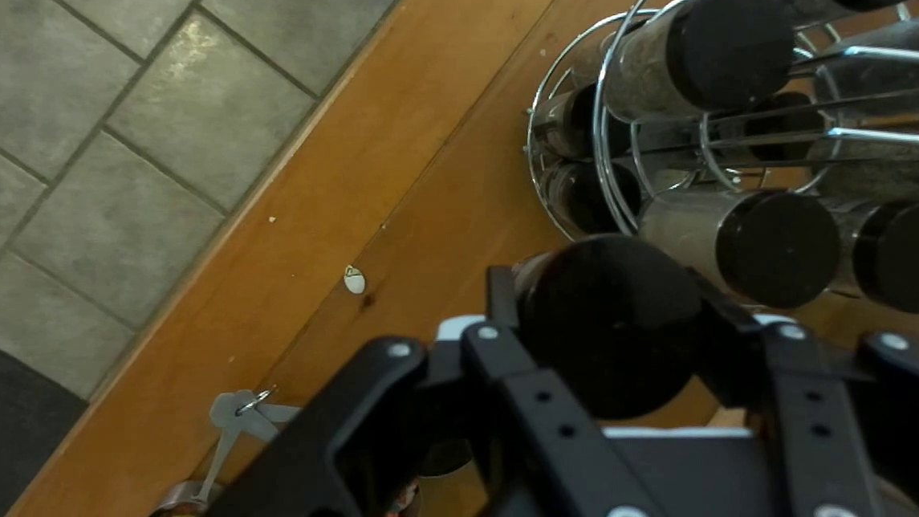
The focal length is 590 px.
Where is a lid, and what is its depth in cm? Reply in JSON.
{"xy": [612, 339], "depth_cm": 14.1}
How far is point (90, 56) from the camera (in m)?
1.163
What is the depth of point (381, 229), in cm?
42.6
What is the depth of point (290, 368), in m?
0.425
